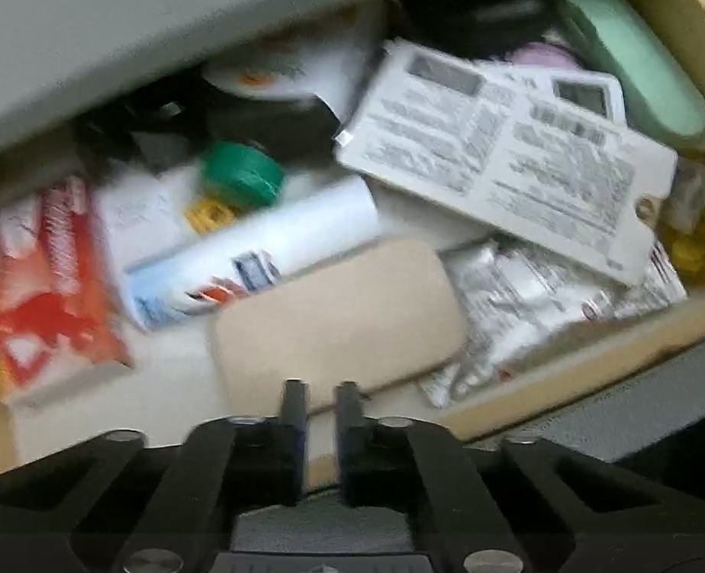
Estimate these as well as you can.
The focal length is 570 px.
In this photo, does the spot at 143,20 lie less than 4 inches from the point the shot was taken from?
no
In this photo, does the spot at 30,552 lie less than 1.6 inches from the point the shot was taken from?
no
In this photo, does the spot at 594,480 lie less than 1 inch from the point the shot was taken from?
no
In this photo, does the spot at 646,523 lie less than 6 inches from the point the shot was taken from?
yes
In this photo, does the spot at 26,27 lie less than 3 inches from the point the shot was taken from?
no
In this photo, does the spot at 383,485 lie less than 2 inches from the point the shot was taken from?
no
